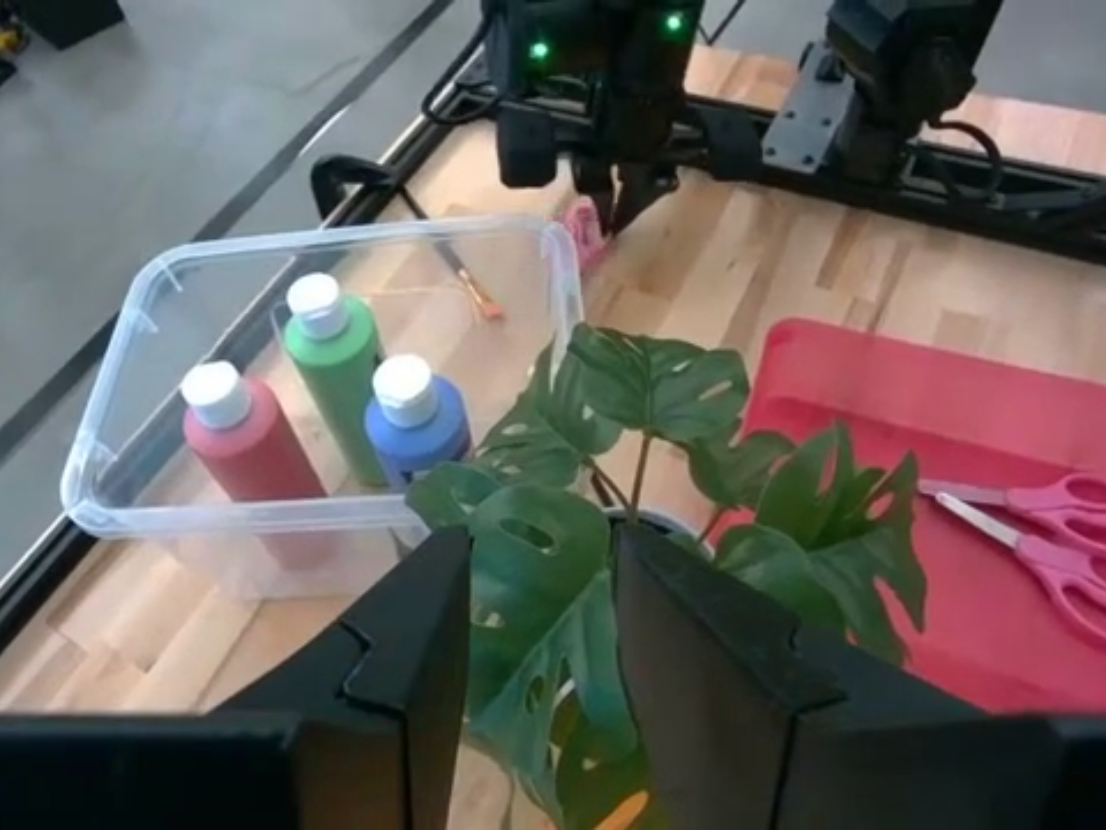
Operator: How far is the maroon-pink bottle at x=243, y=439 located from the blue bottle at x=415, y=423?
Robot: 8.9 centimeters.
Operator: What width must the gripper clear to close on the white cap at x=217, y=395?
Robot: 2.5 centimeters.
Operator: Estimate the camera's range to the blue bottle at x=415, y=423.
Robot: 35.2 centimeters.
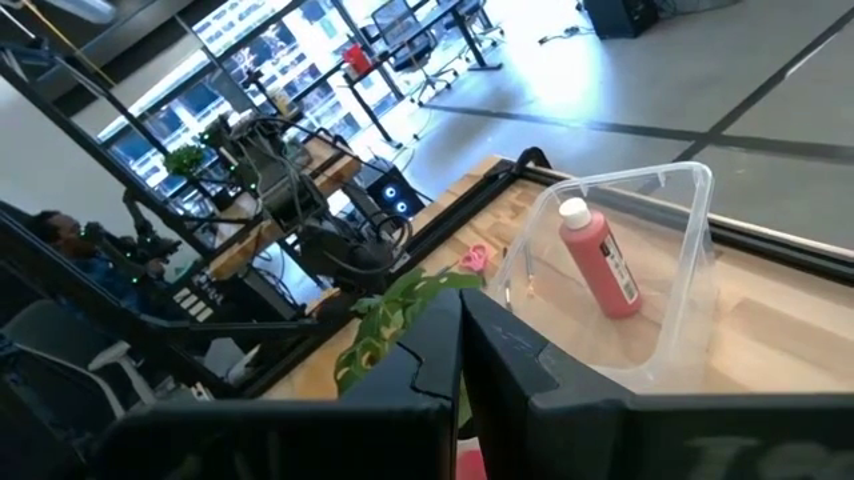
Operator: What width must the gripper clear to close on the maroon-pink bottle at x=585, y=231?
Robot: 4.7 centimeters.
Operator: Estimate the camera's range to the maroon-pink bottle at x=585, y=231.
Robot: 45.5 centimeters.
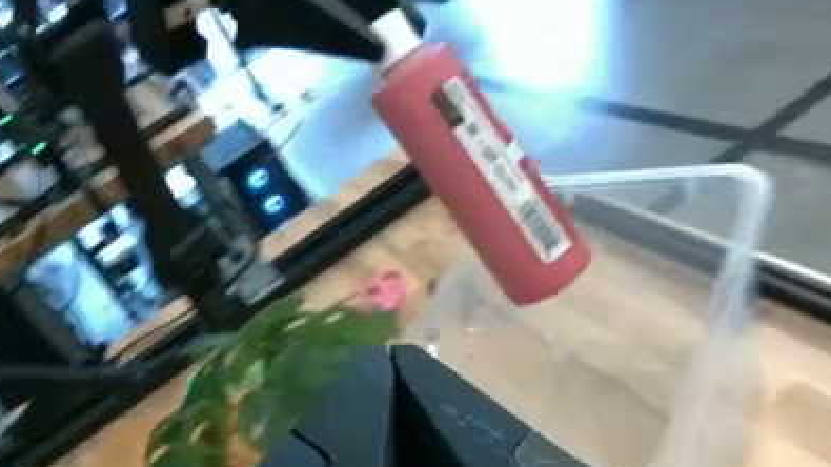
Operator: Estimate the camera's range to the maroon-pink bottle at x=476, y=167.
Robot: 33.1 centimeters.
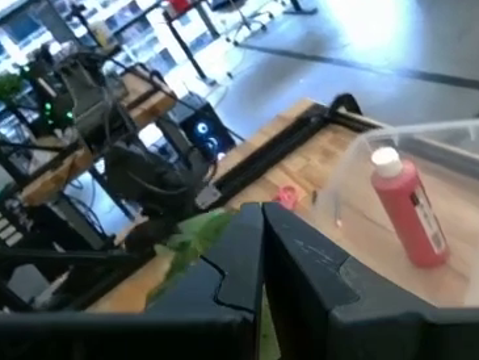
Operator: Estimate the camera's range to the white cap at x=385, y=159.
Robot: 45.5 centimeters.
